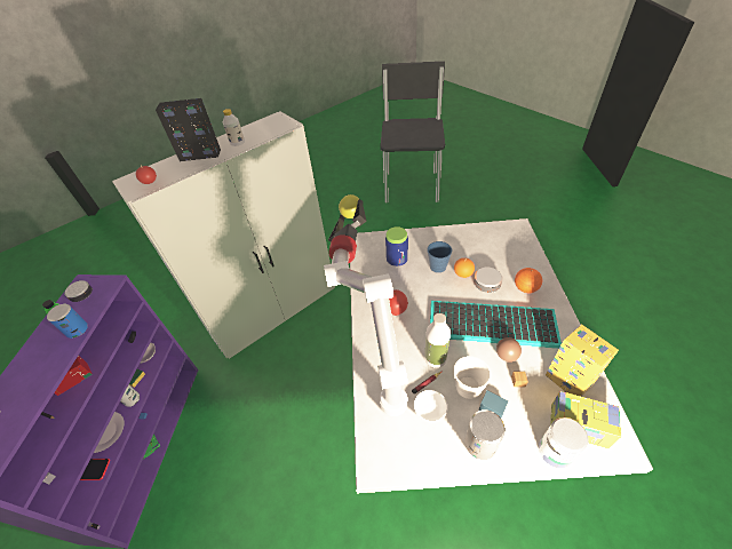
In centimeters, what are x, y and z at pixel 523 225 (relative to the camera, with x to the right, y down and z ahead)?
(56.8, -17.6, 143.9)

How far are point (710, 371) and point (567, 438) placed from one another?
170.2cm

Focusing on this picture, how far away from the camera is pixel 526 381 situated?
100.5 centimetres

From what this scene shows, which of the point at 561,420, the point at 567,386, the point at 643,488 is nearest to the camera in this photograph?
the point at 561,420

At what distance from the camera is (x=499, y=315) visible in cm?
116.7

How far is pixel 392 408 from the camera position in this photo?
97.6cm

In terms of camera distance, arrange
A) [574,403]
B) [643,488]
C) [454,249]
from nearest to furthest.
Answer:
1. [574,403]
2. [454,249]
3. [643,488]

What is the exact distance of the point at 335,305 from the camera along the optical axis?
7.861ft

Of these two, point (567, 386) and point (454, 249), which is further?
point (454, 249)

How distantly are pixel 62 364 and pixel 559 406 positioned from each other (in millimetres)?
1520

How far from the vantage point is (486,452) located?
87.3 cm

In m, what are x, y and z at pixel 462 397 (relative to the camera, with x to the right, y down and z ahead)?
(0.248, 0.315, 1.020)

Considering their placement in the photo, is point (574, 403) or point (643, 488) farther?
point (643, 488)

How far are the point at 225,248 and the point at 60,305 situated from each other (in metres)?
0.64

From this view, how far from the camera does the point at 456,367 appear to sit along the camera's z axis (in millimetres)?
1002

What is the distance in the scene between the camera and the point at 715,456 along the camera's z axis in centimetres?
169.5

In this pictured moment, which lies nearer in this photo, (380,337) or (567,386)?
(380,337)

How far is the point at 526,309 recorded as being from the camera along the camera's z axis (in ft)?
3.84

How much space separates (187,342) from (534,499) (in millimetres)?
1920

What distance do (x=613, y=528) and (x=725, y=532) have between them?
40.8 centimetres

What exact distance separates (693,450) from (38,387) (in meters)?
2.54

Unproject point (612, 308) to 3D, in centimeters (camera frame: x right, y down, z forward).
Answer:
(138.9, 19.0, 224.3)

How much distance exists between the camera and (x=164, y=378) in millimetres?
1956
